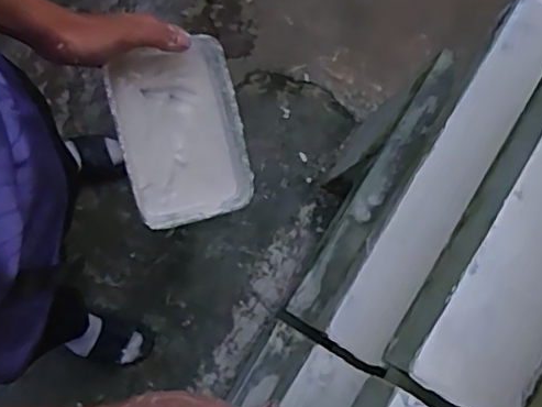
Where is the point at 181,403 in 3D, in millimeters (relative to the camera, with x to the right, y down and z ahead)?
(-90, 200, 624)

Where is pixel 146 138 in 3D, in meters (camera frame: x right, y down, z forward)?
(-0.121, -0.063, 0.601)

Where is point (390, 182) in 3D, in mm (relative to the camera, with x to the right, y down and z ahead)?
(201, -36, 1058)

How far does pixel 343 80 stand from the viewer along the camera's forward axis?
162.5 cm

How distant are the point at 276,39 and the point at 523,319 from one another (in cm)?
125.0

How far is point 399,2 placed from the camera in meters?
1.68

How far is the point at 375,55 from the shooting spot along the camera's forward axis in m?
1.63

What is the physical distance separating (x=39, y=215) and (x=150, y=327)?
92.2 cm

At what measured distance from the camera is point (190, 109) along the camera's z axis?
60.8 cm

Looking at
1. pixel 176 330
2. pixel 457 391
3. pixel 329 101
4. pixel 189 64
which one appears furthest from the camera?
pixel 329 101

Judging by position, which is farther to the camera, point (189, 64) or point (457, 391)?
point (189, 64)

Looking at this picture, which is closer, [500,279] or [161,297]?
[500,279]

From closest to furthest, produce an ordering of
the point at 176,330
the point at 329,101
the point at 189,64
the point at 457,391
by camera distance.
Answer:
the point at 457,391 → the point at 189,64 → the point at 176,330 → the point at 329,101

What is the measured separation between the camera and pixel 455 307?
1.595ft

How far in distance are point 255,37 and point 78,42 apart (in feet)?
3.71

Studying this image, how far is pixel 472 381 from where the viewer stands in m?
0.48

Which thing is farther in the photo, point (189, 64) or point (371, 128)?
point (371, 128)

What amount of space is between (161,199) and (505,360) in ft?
1.09

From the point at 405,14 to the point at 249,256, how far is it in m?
0.76

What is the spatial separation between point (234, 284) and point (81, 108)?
56.8cm

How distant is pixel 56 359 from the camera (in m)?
1.40

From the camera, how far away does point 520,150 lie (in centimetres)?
54.0

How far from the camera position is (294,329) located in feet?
3.33
